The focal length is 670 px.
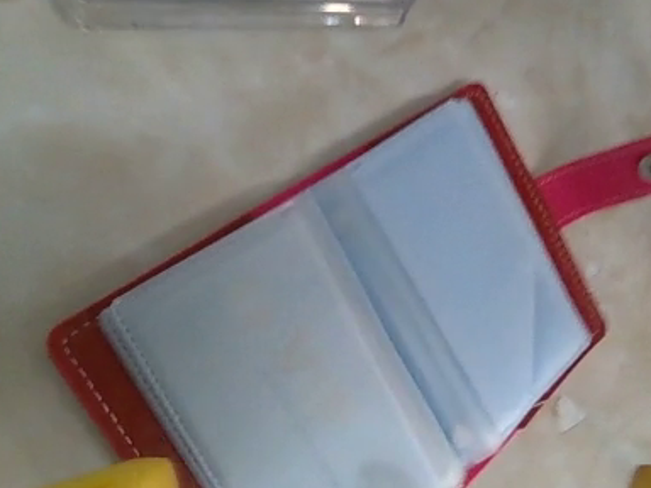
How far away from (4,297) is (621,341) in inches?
8.37

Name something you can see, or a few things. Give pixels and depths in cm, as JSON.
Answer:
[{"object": "open card holder", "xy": [343, 383], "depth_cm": 17.4}]

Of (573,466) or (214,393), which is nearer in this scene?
(214,393)

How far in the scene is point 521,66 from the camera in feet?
0.814

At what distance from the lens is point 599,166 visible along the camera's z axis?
0.232m

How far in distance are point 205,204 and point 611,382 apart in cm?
16.8

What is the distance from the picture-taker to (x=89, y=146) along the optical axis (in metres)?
0.162

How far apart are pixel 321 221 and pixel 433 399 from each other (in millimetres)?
60

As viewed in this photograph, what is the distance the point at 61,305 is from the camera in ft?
0.501

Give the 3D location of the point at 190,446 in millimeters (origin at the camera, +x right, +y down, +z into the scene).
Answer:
(-30, 45, 152)

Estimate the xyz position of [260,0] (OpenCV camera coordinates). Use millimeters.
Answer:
(-18, -67, 187)

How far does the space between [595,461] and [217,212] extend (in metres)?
0.163

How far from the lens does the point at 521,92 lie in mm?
246

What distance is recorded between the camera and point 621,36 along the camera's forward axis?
0.288m

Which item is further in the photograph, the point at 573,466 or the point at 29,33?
the point at 573,466

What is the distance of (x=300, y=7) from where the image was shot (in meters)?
0.194

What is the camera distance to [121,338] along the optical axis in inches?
5.85
